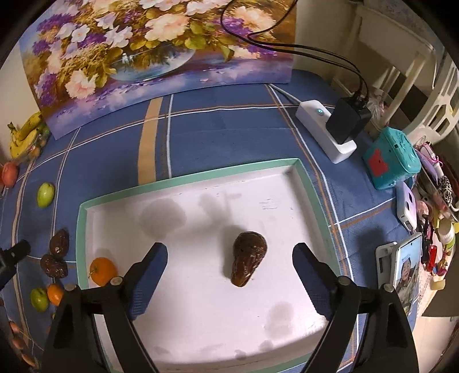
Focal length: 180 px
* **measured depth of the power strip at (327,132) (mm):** 224
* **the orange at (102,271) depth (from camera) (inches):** 6
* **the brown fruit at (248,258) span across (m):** 0.03
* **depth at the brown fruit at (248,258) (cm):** 15
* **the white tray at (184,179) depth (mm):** 191
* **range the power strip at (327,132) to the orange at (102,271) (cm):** 35
